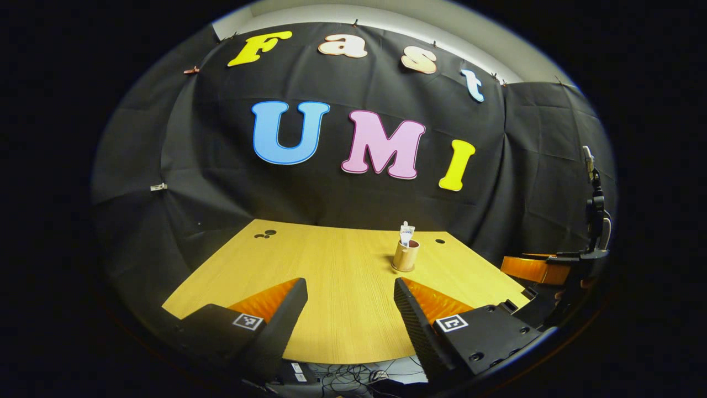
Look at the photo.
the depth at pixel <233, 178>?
about 0.642 m
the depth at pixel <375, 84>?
about 0.594 m
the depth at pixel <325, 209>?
about 0.782 m
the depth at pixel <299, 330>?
about 0.251 m
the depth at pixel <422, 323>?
about 0.073 m
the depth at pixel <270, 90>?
about 0.543 m
